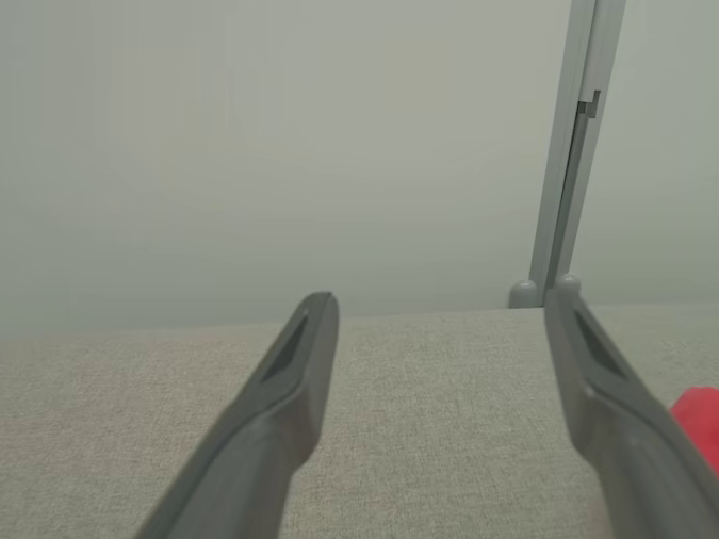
In this photo, of point (65, 536) and point (444, 217), the one closer to the camera is point (65, 536).
The image puts point (357, 500) at a depth of 9.9 in.
Going straight from point (357, 500) to point (637, 418) covers 8.2 in.
The range from the camera to point (242, 31) is 22.4 in.
The distance from the camera to point (335, 276) minus the distance to point (637, 418) comes out to 25.0 in.
Seen from the camera, point (709, 146) lies at a depth of 25.5 in.
Measured point to point, point (335, 276) and point (65, 536) are 18.8 in apart.
